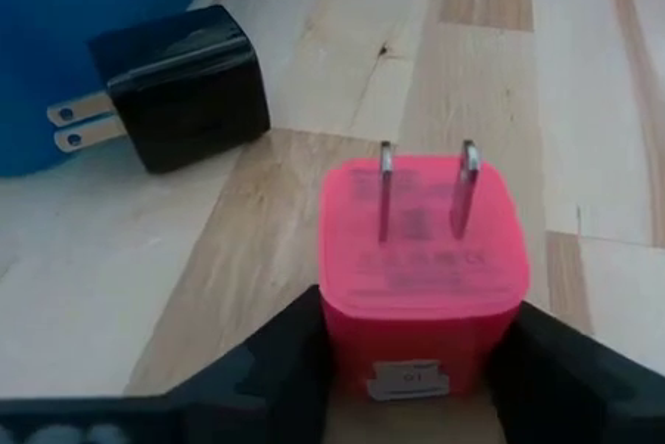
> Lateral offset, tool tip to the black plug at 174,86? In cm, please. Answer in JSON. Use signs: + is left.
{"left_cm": 6.0}
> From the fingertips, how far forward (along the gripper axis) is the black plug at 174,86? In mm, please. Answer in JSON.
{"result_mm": 30}
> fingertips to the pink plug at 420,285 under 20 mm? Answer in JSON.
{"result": false}
